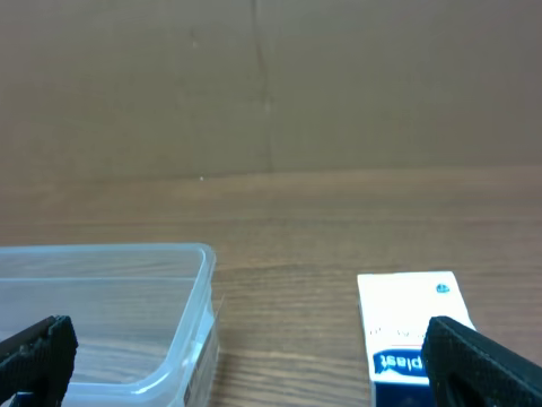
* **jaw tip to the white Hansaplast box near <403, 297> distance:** 24.5cm
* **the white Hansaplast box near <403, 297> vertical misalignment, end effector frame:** 12.3cm down
